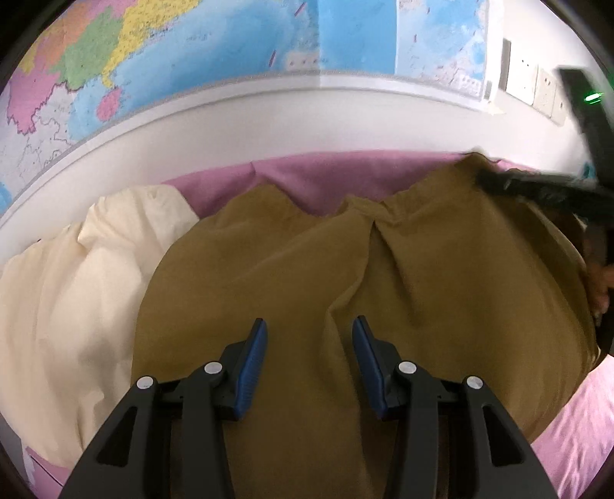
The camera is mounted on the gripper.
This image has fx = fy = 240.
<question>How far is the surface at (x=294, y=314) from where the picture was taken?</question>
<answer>11.9 centimeters</answer>
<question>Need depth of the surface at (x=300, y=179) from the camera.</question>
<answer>24.1 centimeters</answer>
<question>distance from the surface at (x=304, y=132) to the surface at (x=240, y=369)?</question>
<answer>22.7 centimeters</answer>
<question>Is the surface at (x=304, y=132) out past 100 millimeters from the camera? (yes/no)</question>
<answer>yes</answer>
